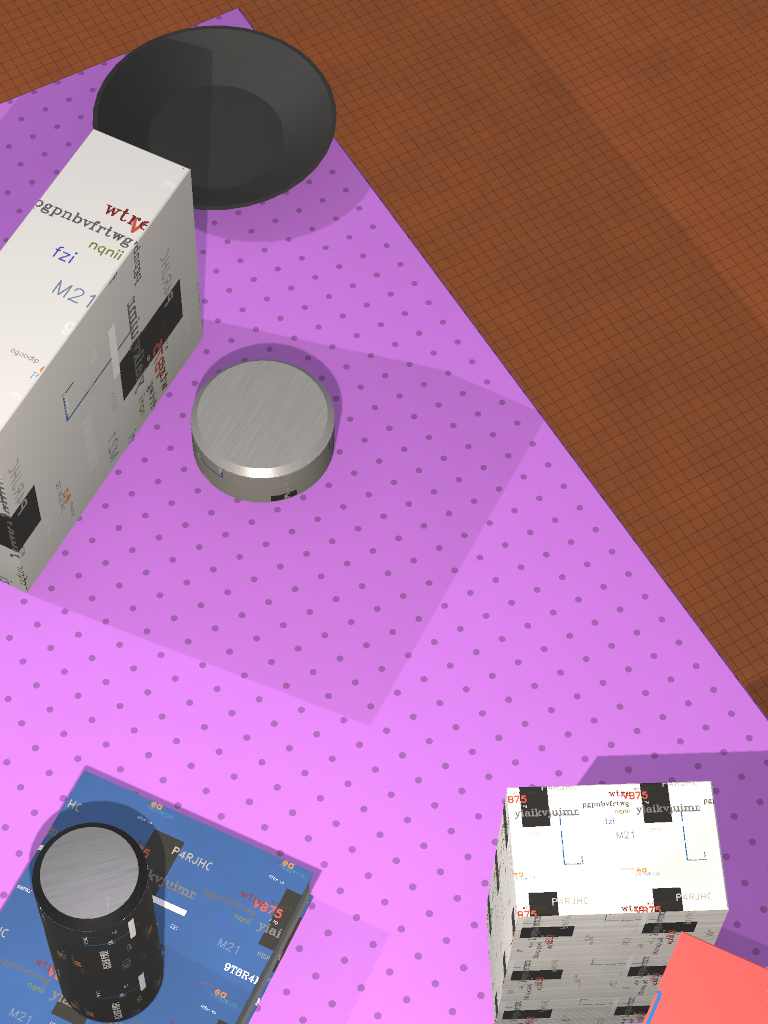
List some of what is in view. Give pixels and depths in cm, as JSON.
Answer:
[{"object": "can", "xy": [99, 921], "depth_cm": 101.4}]

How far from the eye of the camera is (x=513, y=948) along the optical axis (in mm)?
1064

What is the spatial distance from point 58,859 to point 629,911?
0.264 metres

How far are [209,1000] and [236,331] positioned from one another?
1.457ft

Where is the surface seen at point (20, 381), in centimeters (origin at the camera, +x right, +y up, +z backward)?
(-19.1, 6.8, -117.4)

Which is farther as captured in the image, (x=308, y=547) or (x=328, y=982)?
(x=308, y=547)

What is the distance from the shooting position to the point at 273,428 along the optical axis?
1314 mm

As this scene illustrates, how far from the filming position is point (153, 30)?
94.38 inches

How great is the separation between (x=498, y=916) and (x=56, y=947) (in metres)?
0.223

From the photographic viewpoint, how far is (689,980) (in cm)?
97.1

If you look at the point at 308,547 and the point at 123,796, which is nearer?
the point at 123,796

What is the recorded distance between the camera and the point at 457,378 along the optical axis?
4.525 ft

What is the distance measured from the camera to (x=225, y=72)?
1495 mm

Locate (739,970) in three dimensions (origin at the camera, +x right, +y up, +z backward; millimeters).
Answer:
(155, -199, -974)

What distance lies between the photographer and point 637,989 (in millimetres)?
1121

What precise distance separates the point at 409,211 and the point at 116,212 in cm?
106.4

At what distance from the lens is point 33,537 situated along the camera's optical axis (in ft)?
4.146
